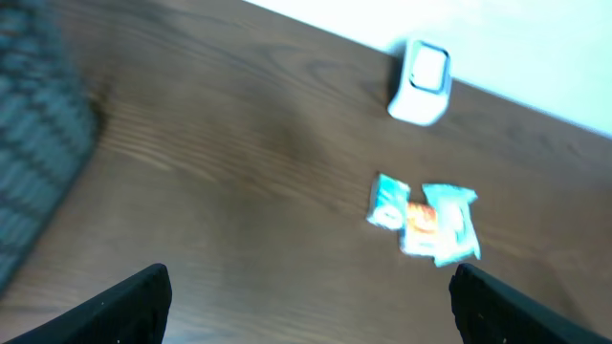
depth of pixel (27, 17): 21.3 centimeters.
pixel (356, 18) depth estimate: 55.2 centimeters.
pixel (140, 214) distance from viewpoint: 38.6 centimeters.
